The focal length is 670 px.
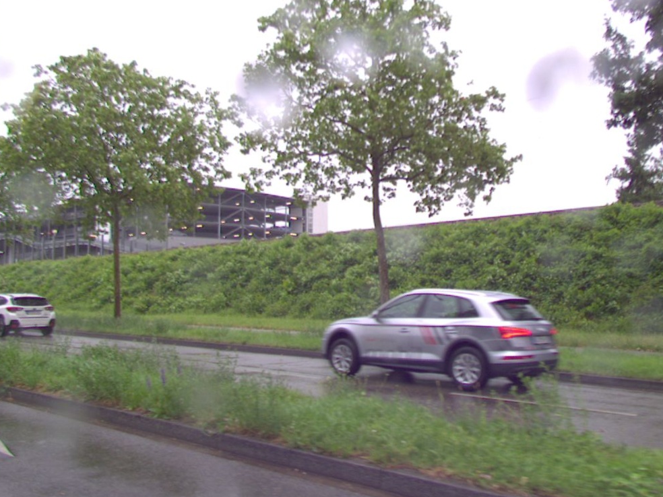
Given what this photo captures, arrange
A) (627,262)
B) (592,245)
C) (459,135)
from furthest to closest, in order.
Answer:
1. (592,245)
2. (627,262)
3. (459,135)

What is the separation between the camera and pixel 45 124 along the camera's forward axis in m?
27.7

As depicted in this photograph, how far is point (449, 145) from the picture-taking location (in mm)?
17632

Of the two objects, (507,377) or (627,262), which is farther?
(627,262)

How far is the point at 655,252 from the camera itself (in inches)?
1041

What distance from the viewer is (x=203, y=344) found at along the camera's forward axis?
807 inches

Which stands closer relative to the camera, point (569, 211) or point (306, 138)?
point (306, 138)

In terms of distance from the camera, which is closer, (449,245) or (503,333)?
(503,333)

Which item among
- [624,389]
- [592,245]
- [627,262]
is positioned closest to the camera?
[624,389]

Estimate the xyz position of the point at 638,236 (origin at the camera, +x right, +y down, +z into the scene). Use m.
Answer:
(13.60, -0.56, 28.86)

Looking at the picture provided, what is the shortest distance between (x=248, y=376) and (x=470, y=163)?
35.2ft

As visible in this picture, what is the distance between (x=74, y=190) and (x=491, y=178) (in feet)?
68.2

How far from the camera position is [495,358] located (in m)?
10.2

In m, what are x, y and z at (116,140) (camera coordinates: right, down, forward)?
(-8.36, -4.11, 27.30)

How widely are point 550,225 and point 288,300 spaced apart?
50.1ft

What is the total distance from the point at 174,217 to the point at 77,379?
18.1m

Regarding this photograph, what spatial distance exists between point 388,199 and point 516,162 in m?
4.31

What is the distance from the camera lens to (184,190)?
28284mm

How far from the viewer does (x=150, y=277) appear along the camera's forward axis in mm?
54566

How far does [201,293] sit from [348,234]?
10.9m

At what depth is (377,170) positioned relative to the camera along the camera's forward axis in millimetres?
18218

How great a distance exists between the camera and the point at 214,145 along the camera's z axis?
28379 millimetres

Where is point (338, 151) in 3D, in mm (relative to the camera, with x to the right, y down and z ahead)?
(228, -2637, 19085)
